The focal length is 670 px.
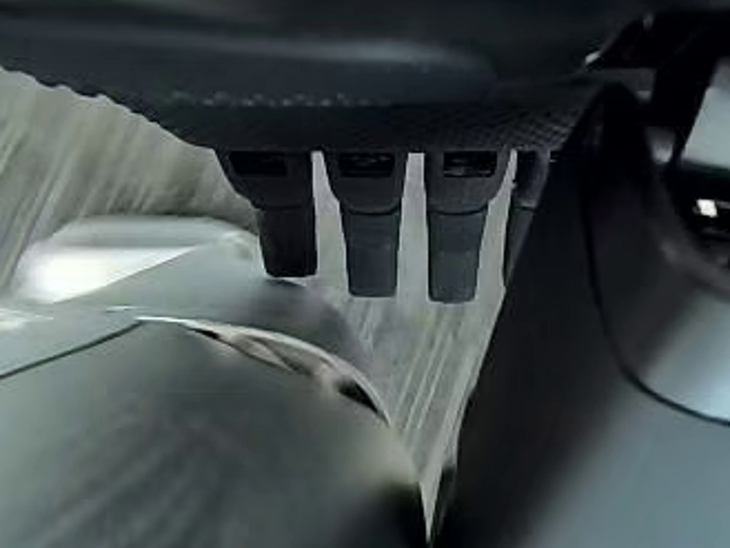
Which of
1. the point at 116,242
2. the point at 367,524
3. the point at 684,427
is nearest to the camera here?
the point at 684,427

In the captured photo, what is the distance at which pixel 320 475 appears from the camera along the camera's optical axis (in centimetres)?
11.2

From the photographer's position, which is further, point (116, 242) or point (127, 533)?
point (116, 242)

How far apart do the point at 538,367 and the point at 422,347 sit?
0.55m

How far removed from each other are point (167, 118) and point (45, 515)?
0.05 meters

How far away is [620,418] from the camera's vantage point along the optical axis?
0.212ft

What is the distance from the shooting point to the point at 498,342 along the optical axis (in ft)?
0.27

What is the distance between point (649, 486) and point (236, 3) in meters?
0.06

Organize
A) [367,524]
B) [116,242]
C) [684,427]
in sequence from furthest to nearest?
[116,242] → [367,524] → [684,427]

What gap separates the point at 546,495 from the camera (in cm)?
7.6

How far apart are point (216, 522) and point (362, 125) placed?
63mm

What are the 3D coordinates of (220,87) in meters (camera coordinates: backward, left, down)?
(-0.072, 0.015, -0.019)

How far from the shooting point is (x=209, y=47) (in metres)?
0.07

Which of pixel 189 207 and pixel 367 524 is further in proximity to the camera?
pixel 189 207

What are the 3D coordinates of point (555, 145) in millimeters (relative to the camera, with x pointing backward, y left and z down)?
(-98, -29, -19)

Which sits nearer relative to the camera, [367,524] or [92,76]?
[92,76]

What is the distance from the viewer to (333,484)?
0.360ft

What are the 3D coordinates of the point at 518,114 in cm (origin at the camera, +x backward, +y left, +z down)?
(-8.9, -2.1, -2.1)

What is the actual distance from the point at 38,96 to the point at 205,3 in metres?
0.57

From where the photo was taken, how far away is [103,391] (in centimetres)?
11.9

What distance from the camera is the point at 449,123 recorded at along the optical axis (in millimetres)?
95

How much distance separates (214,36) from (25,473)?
0.157 ft

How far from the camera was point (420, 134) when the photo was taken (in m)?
0.10
